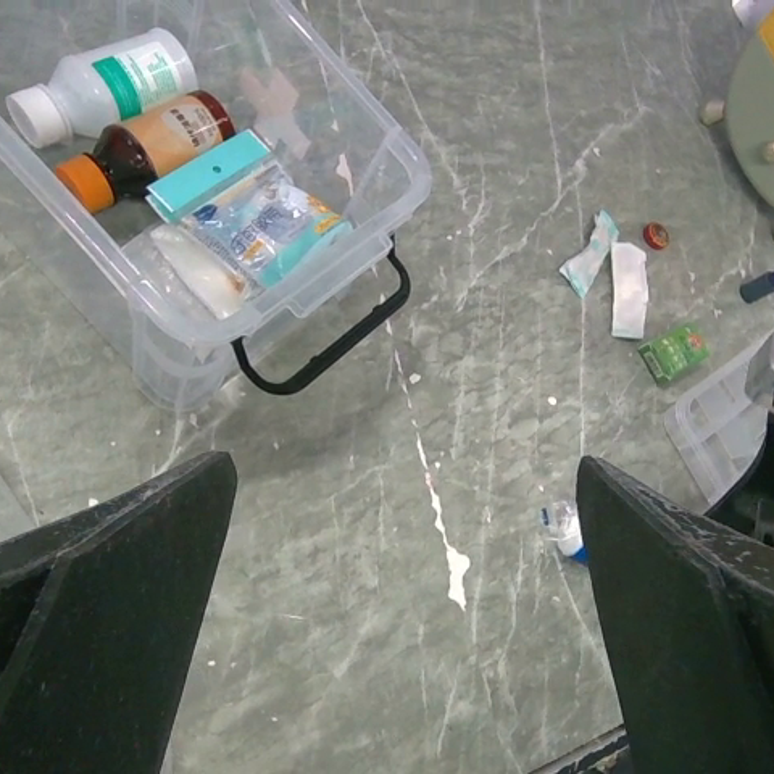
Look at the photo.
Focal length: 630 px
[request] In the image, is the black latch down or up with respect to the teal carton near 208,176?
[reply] down
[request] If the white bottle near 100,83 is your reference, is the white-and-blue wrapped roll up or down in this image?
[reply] down
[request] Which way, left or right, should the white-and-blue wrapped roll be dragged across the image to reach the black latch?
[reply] left
